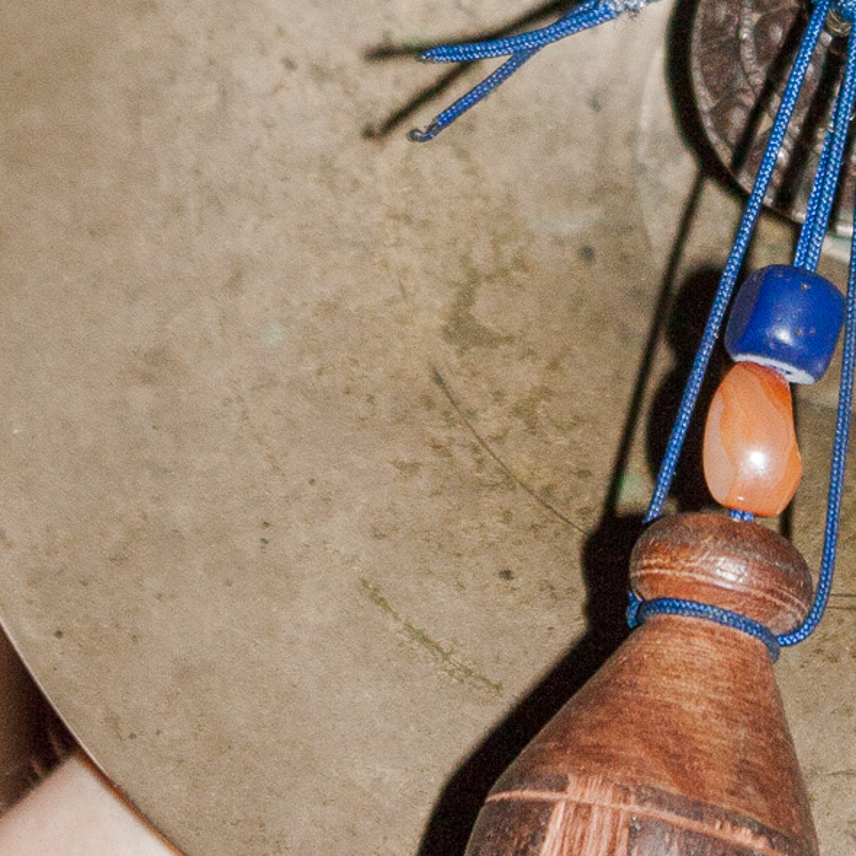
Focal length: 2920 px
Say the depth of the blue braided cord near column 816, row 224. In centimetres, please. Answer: Roughly 29.5 cm.
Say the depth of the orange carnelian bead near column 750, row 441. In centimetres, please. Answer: Roughly 28.0 cm.
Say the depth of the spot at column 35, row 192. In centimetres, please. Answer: Roughly 29.9 cm.
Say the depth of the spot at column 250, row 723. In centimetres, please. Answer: Roughly 28.5 cm.
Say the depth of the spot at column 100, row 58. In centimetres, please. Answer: Roughly 30.3 cm.
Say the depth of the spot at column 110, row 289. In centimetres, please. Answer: Roughly 29.8 cm.
